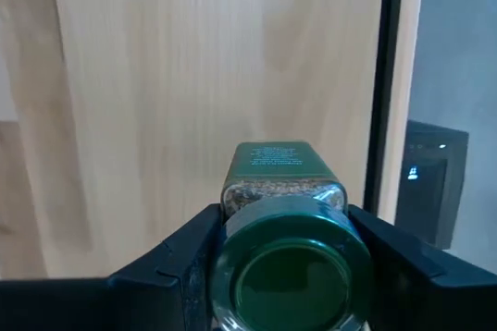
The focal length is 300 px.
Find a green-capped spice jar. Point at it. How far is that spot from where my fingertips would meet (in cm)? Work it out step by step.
Where the fingertips would meet: at (284, 216), depth ~ 10.9 cm
Green-capped spice jar: at (284, 242), depth ~ 7.0 cm
Ahead = object depth - fingertip depth = 7.0 - 10.9 = -3.9 cm
Right of the fingertips ~ -0.4 cm
Down from the fingertips ~ 0.0 cm
Straight-line distance = sqrt(ahead**2 + right**2 + down**2) = sqrt((-3.9)**2 + (-0.4)**2 + 0.0**2) = 3.9 cm
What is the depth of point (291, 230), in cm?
7.1
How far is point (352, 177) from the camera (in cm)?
20.0
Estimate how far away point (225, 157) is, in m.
0.200
